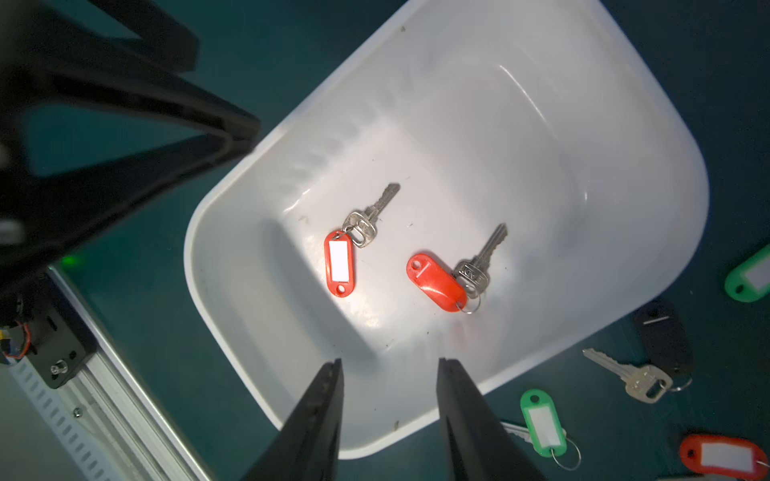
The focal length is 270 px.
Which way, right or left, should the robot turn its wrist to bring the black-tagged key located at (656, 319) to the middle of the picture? right
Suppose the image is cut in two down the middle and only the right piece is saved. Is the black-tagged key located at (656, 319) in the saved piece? yes
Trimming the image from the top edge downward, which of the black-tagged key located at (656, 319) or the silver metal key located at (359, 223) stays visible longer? the black-tagged key
